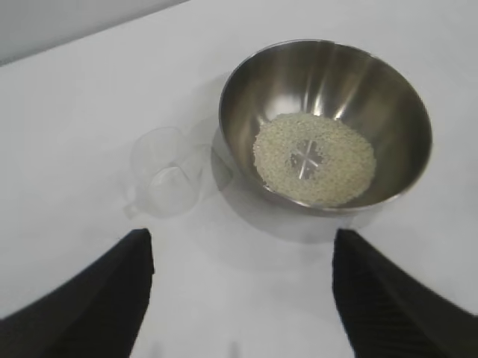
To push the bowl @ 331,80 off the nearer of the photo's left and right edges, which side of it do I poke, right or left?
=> left
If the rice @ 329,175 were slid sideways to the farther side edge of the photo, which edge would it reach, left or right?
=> left
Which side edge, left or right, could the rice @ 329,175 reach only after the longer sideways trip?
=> left
